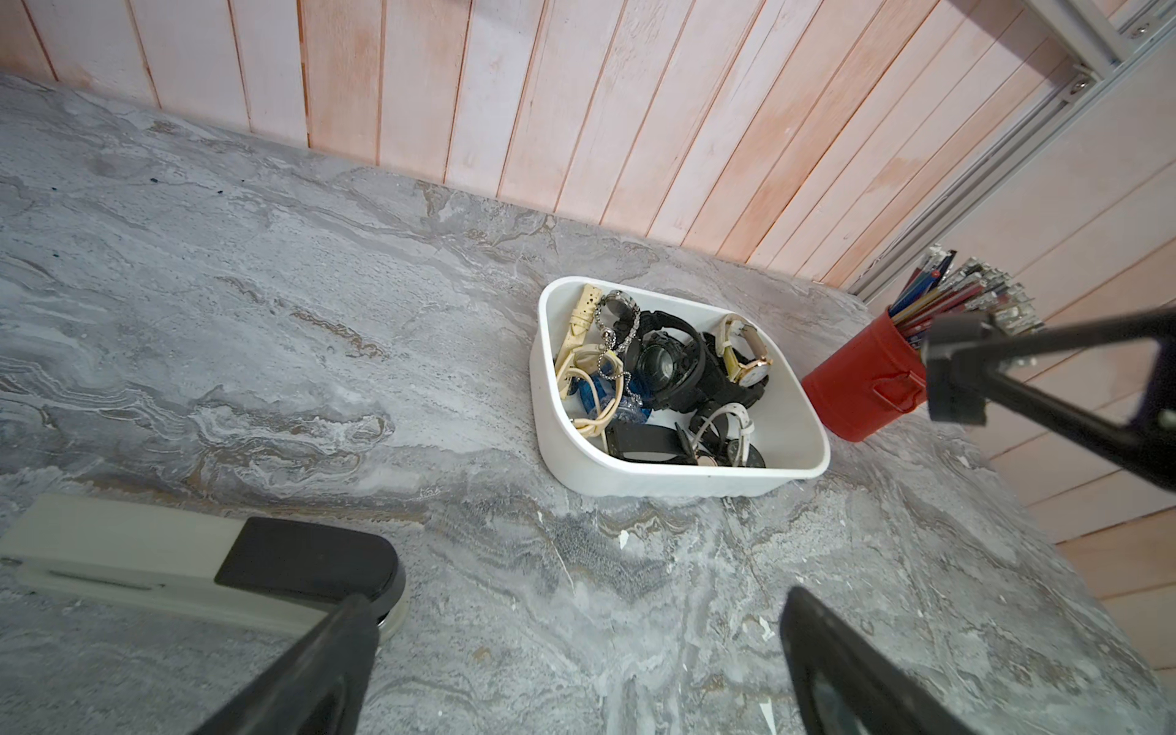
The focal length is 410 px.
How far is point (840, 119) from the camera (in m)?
0.518
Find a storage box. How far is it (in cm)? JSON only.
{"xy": [790, 440], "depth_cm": 35.4}
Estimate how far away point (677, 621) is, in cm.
26.8
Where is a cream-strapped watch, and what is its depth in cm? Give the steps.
Position in the image: (749, 373)
Edge pixels: (726, 316), (756, 382)
Size in the image = sqrt((756 - 726)^2 + (382 - 316)^2) = 72 px
Real size ≈ 6.6 cm
Depth = focal length * real size / size in the image = 410 * 6.6 / 72 = 37.6 cm
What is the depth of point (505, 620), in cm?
23.1
